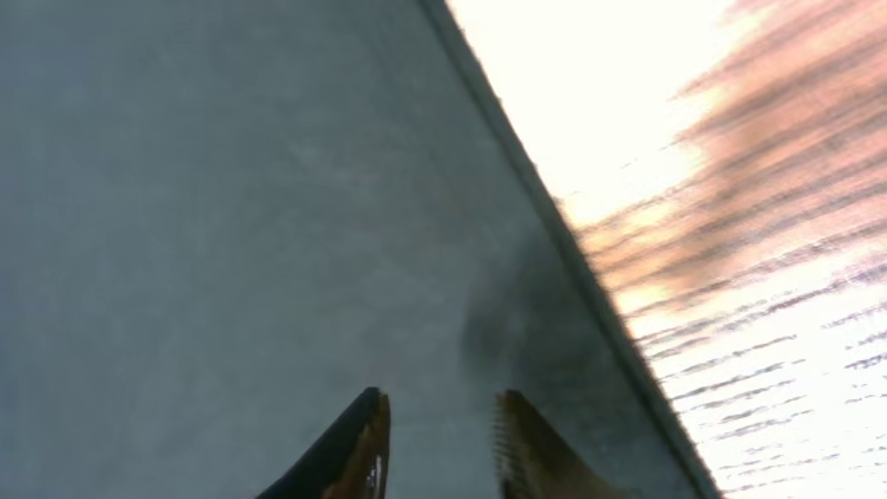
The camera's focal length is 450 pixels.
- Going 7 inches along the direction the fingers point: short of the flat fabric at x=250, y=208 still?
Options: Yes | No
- No
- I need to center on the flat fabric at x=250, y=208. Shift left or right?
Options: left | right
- left
